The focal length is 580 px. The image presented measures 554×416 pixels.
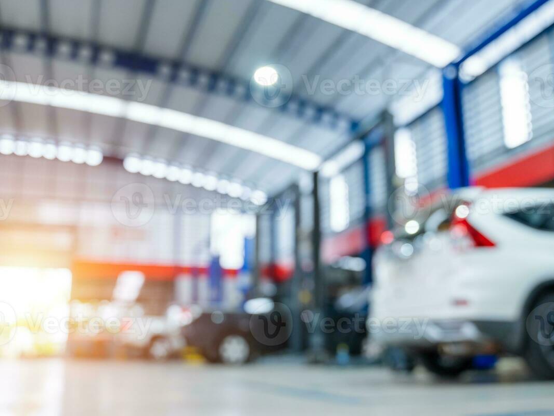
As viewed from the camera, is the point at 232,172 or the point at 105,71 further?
the point at 232,172

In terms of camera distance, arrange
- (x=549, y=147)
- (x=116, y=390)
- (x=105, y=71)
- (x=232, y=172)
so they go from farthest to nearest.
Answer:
(x=232, y=172) > (x=105, y=71) > (x=549, y=147) > (x=116, y=390)

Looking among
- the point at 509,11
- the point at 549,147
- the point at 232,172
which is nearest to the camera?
the point at 549,147

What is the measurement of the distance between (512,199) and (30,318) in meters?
6.03

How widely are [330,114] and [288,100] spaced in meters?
1.48

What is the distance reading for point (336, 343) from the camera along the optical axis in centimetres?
1060

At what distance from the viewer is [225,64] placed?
17.8 meters

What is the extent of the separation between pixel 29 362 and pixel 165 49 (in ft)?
30.8

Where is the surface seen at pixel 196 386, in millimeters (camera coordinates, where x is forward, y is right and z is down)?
(4609, -636, 1424)

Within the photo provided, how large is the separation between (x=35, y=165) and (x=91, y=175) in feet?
7.67

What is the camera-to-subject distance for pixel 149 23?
15.9 metres

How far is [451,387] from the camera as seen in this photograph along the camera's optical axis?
4.26 metres

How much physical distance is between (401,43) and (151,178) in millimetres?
16083

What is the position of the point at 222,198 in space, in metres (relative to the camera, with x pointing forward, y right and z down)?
(27.19, -2.51, -0.46)

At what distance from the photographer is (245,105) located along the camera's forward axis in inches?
771

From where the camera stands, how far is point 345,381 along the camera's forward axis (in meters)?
5.18

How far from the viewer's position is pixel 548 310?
14.0 ft

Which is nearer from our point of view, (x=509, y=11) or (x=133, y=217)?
(x=509, y=11)

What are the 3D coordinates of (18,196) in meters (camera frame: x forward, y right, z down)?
(26.02, -11.32, -0.49)

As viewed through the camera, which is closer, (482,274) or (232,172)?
(482,274)

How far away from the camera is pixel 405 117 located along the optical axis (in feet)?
54.7

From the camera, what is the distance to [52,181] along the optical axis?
1045 inches

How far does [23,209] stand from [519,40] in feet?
76.3
